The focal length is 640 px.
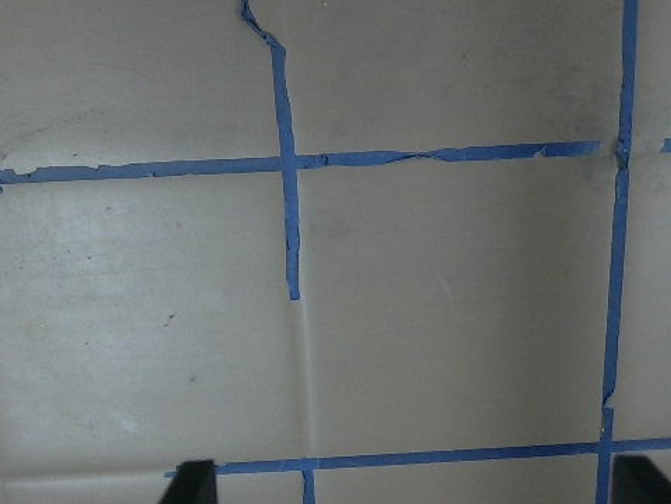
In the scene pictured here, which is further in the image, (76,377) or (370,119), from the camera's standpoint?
(76,377)

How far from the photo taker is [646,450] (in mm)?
510

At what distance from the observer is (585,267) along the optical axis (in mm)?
470

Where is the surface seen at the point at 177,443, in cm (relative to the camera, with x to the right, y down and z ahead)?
(-12.3, 14.9, 51.4)

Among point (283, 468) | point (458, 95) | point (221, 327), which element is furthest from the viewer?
point (283, 468)

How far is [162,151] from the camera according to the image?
1.482ft

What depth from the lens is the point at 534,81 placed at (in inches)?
17.11

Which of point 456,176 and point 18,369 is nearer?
point 456,176

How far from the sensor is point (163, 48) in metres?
0.43

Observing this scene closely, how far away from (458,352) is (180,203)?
23.3cm

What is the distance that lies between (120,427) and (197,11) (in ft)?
1.03

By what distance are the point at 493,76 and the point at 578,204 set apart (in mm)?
112

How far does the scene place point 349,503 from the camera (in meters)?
0.53

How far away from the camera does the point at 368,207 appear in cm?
46.0

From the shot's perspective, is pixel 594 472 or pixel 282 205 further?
pixel 594 472

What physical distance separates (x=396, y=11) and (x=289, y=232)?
0.554 ft

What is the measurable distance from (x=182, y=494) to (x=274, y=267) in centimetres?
34.5

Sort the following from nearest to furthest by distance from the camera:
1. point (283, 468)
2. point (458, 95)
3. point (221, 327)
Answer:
point (458, 95) → point (221, 327) → point (283, 468)

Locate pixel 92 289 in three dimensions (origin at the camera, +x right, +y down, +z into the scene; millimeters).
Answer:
(-176, 27, 480)

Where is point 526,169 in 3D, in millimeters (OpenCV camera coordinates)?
(136, -59, 451)

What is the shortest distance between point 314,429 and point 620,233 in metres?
0.28

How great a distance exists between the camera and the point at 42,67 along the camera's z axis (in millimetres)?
438

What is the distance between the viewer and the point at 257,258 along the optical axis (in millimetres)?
472
